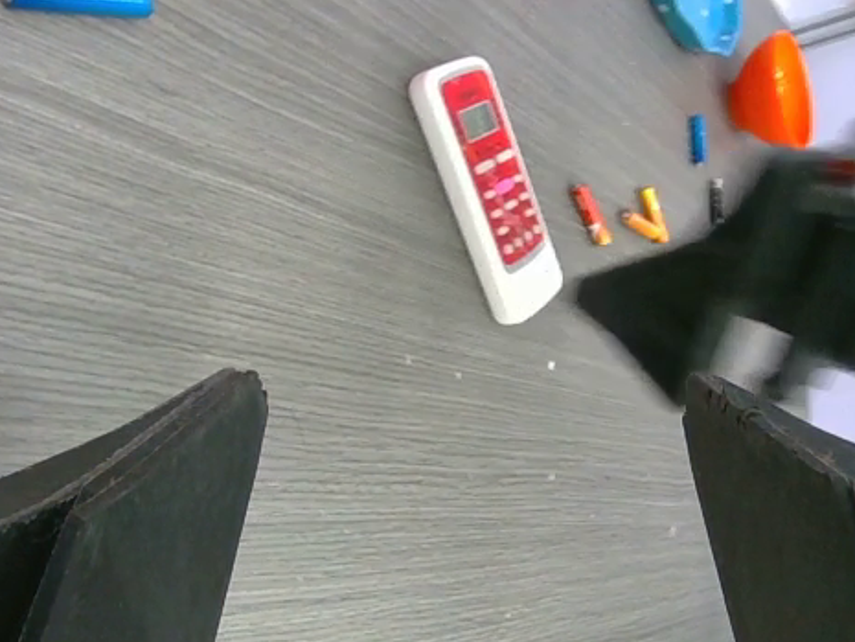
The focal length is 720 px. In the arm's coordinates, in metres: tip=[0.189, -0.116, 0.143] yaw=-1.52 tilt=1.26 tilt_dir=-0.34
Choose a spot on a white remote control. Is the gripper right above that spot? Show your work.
White remote control: at (458, 103)
Where the gripper would land: (158, 412)
Error right in the picture ≈ 0.125 m
Error up in the picture ≈ 0.151 m
Picture right, in the arm's axes = (cos(yaw), sin(yaw)) = (cos(-1.52), sin(-1.52)) = (0.051, -0.999)
Picture up, in the arm's axes = (-sin(yaw), cos(yaw)) = (0.999, 0.051)
Move = error right · picture right + error up · picture up = 0.125 · (0.051, -0.999) + 0.151 · (0.999, 0.051) = (0.157, -0.117) m
Target = tip + move = (0.189, -0.116) + (0.157, -0.117) = (0.346, -0.233) m
Length of the move = √(0.157² + (-0.117)²) = 0.196 m
Lined up (within 0.02 m)? 0.196 ≥ 0.02, so no
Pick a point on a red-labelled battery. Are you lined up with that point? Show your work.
Red-labelled battery: at (585, 201)
Where the gripper would land: (158, 412)
Error right in the picture ≈ 0.252 m
Error up in the picture ≈ 0.138 m
Picture right, in the arm's axes = (cos(yaw), sin(yaw)) = (cos(-1.52), sin(-1.52)) = (0.051, -0.999)
Picture up, in the arm's axes = (-sin(yaw), cos(yaw)) = (0.999, 0.051)
Move = error right · picture right + error up · picture up = 0.252 · (0.051, -0.999) + 0.138 · (0.999, 0.051) = (0.151, -0.245) m
Target = tip + move = (0.189, -0.116) + (0.151, -0.245) = (0.340, -0.361) m
Length of the move = √(0.151² + (-0.245)²) = 0.288 m
Lined up (within 0.02 m)? 0.288 ≥ 0.02, so no
